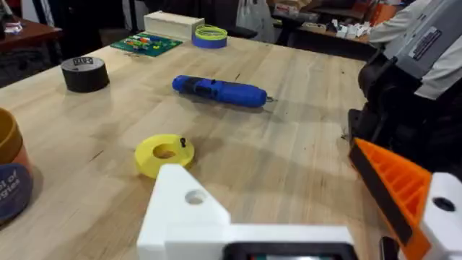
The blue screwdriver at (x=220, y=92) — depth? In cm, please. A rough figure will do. roughly 55cm
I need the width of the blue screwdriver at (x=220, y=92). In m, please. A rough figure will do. roughly 0.04m
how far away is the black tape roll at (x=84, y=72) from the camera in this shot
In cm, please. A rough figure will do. roughly 54cm
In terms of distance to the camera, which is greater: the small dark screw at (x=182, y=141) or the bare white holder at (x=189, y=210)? the small dark screw
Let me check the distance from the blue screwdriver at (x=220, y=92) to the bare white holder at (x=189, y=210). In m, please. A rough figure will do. roughly 0.44m
